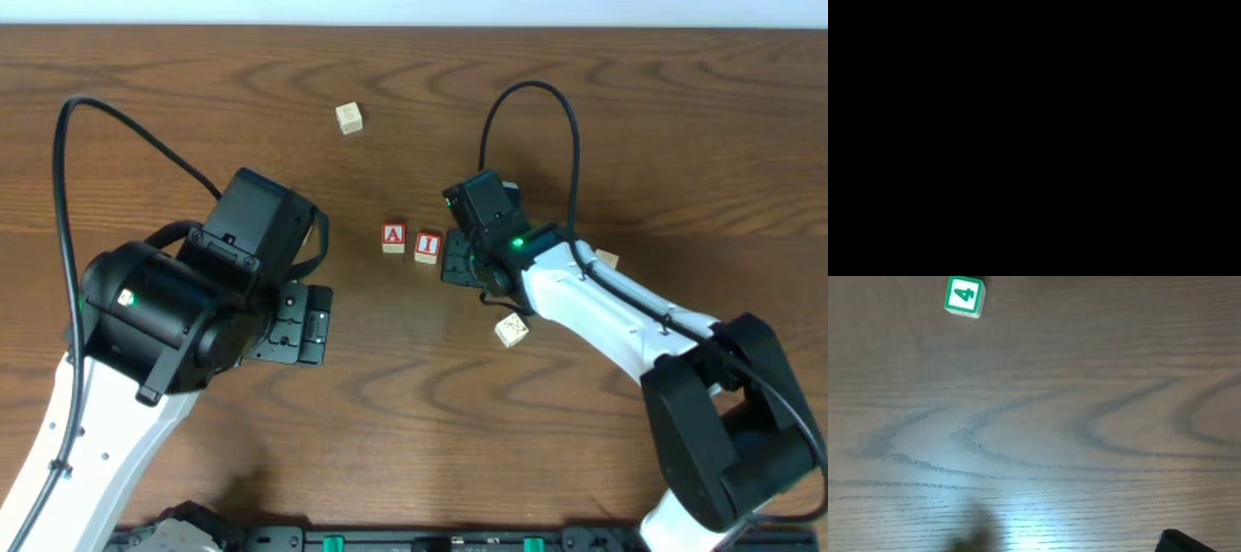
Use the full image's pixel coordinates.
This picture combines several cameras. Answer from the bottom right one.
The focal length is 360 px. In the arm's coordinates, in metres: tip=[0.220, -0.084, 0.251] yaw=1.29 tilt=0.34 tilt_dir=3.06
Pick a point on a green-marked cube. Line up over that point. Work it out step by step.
Green-marked cube: at (965, 296)
Spot straight below the gripper: (1001, 420)
Offset right in the picture ≈ -0.032 m
Offset up in the picture ≈ 0.112 m
Picture right, in the arm's axes = (cos(yaw), sin(yaw)) = (cos(1.29), sin(1.29)) = (0.277, 0.961)
Picture up, in the arm's axes = (-sin(yaw), cos(yaw)) = (-0.961, 0.277)
Move = offset right · picture right + offset up · picture up = -0.032 · (0.277, 0.961) + 0.112 · (-0.961, 0.277) = (-0.116, 0.000) m
Goal = tip + move = (0.220, -0.084) + (-0.116, 0.000) = (0.104, -0.084) m
Distance to move = √((-0.116)² + 0.000²) = 0.116 m
Already lined up (within 0.02 m)? 0.116 ≥ 0.02, so no
